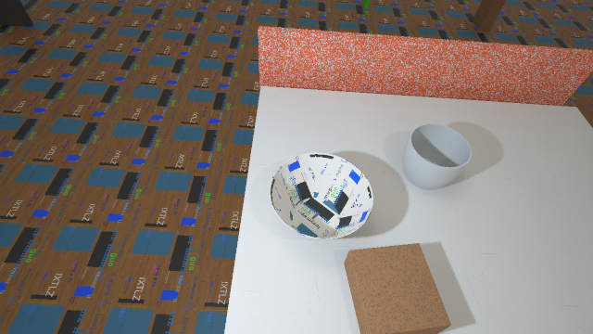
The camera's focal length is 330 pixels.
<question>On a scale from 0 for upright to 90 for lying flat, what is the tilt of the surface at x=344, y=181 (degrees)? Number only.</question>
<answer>26</answer>
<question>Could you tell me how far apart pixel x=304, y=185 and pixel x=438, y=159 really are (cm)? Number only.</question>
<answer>36.6</answer>
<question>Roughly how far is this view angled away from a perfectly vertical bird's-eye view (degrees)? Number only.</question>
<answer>39</answer>
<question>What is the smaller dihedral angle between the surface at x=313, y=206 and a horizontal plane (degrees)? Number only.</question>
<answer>0</answer>
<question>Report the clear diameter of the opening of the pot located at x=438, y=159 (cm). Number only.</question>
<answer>13.2</answer>
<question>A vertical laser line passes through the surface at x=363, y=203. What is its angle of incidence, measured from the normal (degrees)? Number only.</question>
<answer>65</answer>
